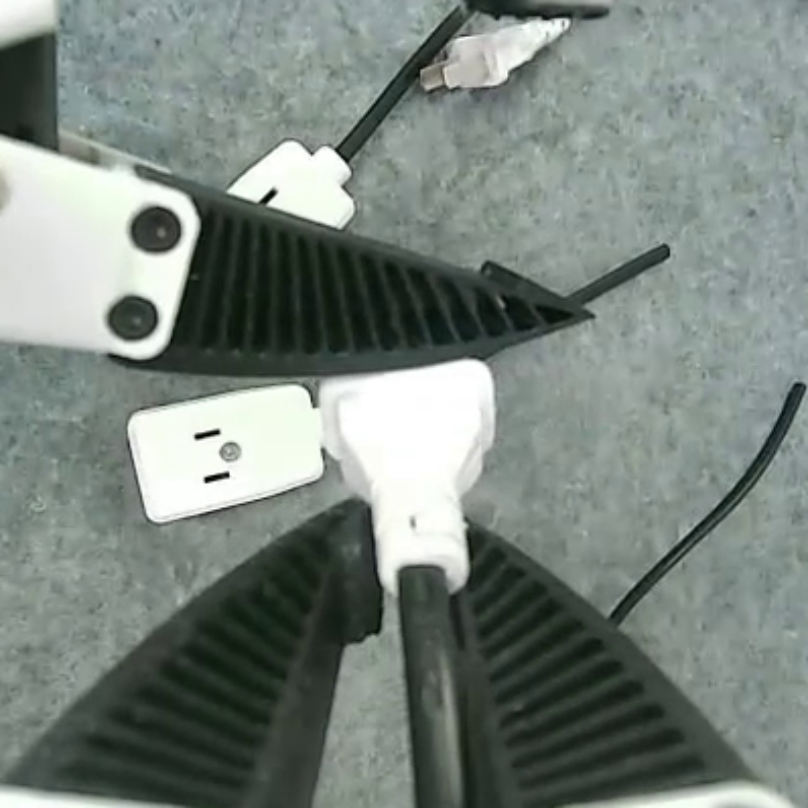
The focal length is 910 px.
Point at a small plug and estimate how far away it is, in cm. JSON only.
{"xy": [490, 55], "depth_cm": 27.1}
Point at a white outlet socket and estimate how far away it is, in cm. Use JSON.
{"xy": [218, 457], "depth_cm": 24.9}
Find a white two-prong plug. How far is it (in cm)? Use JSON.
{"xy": [409, 445], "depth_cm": 12.5}
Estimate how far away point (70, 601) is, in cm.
25.6
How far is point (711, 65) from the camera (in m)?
0.312
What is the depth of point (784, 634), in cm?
32.1
